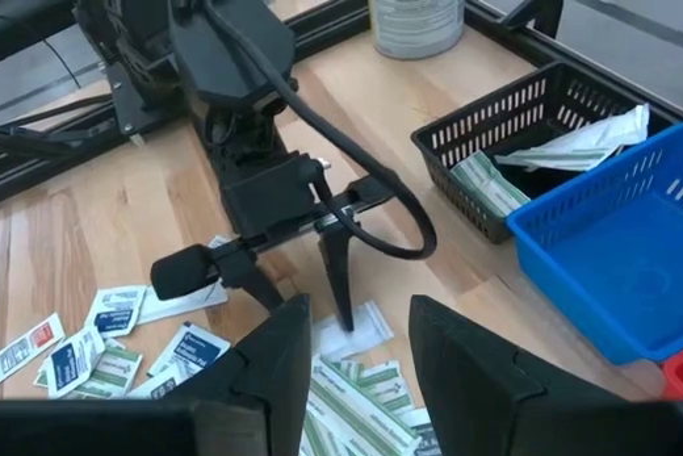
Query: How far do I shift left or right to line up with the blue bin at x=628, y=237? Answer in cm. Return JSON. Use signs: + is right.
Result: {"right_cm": 21.4}
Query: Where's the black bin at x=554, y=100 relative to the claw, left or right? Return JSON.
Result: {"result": "right"}
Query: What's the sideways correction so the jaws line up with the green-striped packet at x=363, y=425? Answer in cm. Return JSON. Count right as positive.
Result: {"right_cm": 1.6}
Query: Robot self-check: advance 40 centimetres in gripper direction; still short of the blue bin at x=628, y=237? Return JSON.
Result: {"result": false}
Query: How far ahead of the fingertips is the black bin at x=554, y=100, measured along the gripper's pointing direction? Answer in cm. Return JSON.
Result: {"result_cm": 29.8}
